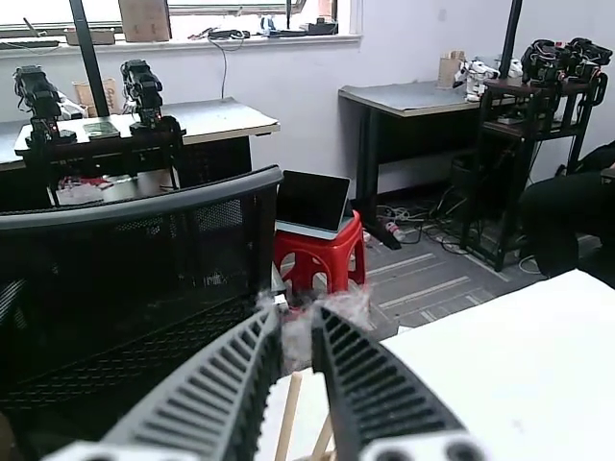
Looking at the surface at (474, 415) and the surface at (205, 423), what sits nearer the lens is the surface at (205, 423).
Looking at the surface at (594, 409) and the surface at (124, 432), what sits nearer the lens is the surface at (124, 432).
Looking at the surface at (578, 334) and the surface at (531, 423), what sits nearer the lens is the surface at (531, 423).
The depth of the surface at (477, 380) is 471 mm.
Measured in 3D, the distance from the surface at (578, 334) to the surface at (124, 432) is 567 mm.
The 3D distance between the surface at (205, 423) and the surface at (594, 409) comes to 475 mm.
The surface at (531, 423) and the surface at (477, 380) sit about 65 mm from each other.
